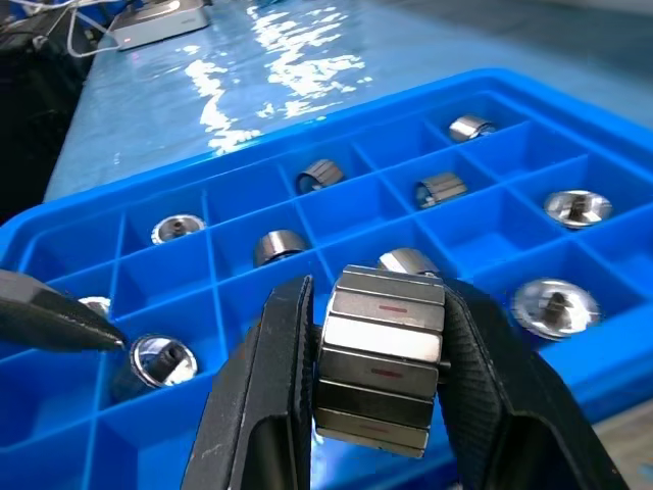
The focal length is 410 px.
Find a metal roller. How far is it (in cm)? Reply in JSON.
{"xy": [280, 244], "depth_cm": 19.7}
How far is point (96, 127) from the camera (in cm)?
47.0
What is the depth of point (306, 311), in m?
0.082
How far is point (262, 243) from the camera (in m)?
0.201
